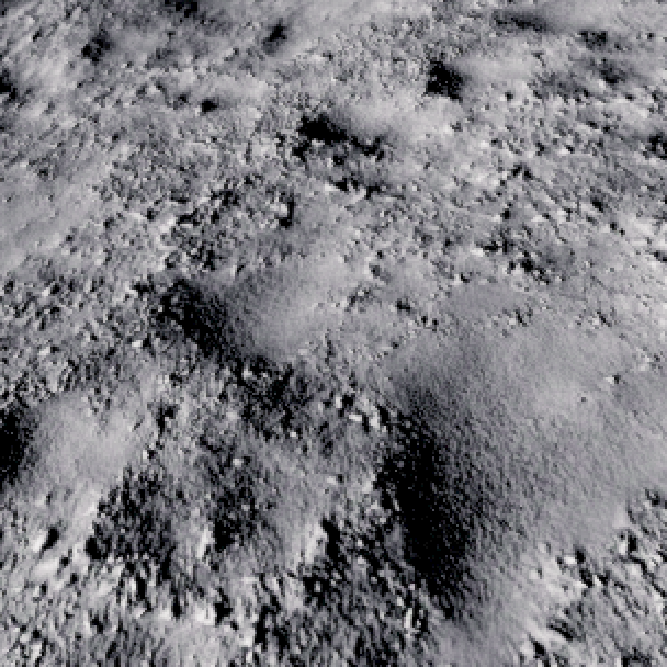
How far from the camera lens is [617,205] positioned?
12.4ft

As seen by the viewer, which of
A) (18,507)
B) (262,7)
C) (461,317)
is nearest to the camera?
(18,507)

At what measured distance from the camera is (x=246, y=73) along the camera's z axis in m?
6.65

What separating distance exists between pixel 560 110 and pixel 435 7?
8.58ft

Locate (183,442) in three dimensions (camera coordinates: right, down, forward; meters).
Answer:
(-0.63, 0.48, 3.05)

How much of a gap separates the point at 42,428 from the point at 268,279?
1366 millimetres

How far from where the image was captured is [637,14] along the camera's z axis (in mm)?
5684

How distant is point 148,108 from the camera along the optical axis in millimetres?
6558

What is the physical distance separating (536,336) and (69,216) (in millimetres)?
3504

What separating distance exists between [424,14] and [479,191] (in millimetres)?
3261

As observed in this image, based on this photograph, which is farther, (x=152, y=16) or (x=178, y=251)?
(x=152, y=16)

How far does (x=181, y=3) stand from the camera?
333 inches

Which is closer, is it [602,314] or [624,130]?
[602,314]

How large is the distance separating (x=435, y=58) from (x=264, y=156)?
1.77 metres

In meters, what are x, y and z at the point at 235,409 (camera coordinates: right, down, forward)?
(-0.42, 0.35, 3.14)

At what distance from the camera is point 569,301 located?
10.6 ft

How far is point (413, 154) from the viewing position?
4.79 metres

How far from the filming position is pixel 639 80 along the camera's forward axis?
482 cm

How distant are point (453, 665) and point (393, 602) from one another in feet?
0.96

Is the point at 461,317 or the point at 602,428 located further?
the point at 461,317

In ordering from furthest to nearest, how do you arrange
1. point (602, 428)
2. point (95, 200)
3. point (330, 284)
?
point (95, 200) → point (330, 284) → point (602, 428)

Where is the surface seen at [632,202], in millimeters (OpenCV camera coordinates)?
(1643, -701, 3760)

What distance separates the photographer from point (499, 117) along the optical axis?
4.90 meters
